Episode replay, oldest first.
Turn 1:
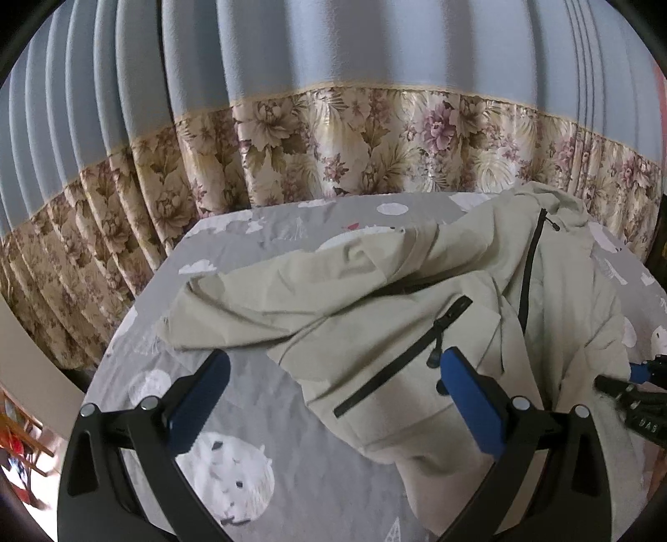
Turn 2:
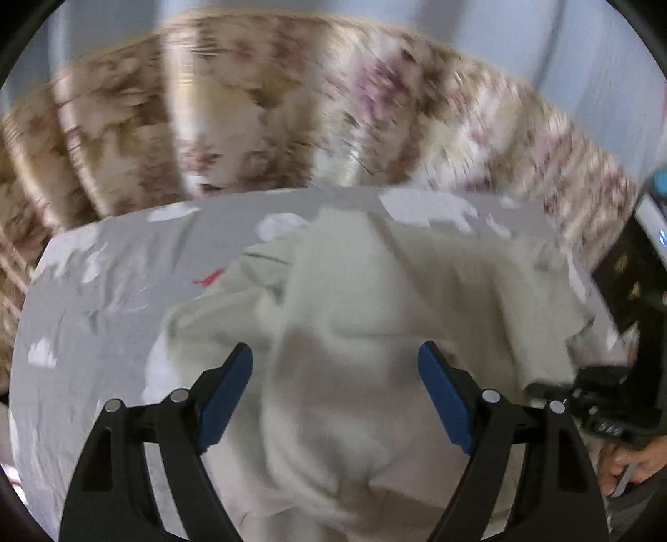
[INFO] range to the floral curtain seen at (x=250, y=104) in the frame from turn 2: 26.9 cm
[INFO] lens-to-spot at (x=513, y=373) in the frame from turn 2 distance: 15.9 cm
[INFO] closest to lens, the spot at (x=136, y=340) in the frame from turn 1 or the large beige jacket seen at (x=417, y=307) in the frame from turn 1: the large beige jacket seen at (x=417, y=307) in the frame from turn 1
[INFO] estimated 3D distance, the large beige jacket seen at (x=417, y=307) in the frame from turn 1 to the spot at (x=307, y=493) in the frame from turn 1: 16.9 cm
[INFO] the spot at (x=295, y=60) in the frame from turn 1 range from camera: 40.8 cm
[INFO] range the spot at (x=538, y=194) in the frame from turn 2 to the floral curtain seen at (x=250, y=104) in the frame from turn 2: 69.4 cm
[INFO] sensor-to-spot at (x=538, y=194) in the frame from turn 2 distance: 50.2 cm
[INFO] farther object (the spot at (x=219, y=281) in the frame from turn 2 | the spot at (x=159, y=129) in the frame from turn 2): the spot at (x=159, y=129) in the frame from turn 2
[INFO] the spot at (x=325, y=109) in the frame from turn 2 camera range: 35.2 cm
